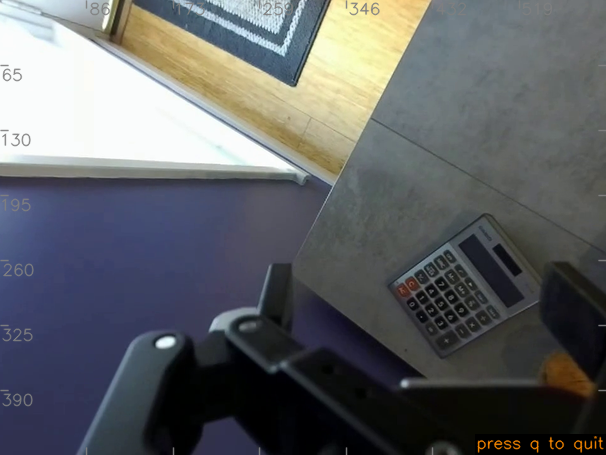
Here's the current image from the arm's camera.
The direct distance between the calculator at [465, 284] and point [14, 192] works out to 20.3 inches.
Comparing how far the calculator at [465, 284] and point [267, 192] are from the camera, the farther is point [267, 192].
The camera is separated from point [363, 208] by 21.7 inches.
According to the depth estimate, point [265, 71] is 58.7 inches from the camera.
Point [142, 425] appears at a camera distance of 3.4 inches.
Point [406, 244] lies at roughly 20.9 inches from the camera.
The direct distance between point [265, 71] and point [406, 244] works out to 43.9 inches.
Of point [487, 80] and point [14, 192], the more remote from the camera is point [14, 192].
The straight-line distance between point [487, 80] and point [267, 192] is 22.8 inches.
